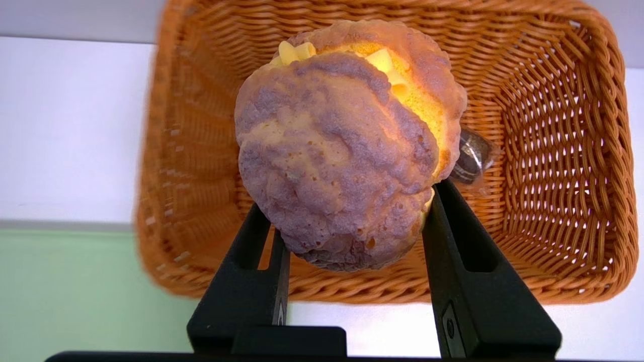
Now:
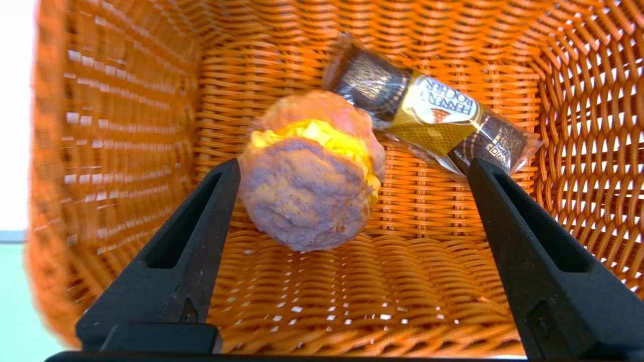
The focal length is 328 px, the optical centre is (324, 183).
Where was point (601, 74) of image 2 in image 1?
[543, 106]
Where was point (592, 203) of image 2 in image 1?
[544, 201]
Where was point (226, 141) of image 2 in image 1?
hidden
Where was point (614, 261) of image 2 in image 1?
[560, 244]
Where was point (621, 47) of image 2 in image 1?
[553, 86]
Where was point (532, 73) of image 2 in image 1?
[496, 106]
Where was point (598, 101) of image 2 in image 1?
[543, 125]
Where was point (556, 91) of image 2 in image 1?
[514, 119]
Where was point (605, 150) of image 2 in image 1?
[550, 161]
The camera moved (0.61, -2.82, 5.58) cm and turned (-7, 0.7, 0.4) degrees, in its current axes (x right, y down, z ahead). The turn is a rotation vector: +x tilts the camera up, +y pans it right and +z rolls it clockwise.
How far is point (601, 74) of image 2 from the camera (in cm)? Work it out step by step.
In image 1: (543, 106)
Lens distortion: small
With the camera's turn undone = (543, 106) rotated by (7, -0.7, -0.4) degrees = (545, 61)
Parallax in x = 545 - 601 = -56 px
Pixels from centre = 545 - 324 = 221 px
Depth = (focal length * move right - pixels from centre * move ahead) / parallax = (328 * 0.61 - 221 * 5.58) / (-56) = (200.08 - 1233.18) / (-56) = -1033.1 / (-56) = 18.4 cm
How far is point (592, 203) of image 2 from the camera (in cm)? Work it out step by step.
In image 1: (544, 201)
Lens distortion: small
With the camera's turn undone = (544, 201) rotated by (7, -0.7, -0.4) degrees = (538, 159)
Parallax in x = 538 - 592 = -54 px
Pixels from centre = 538 - 324 = 214 px
Depth = (focal length * move right - pixels from centre * move ahead) / parallax = (328 * 0.61 - 214 * 5.58) / (-54) = (200.08 - 1194.12) / (-54) = -994.04 / (-54) = 18.4 cm
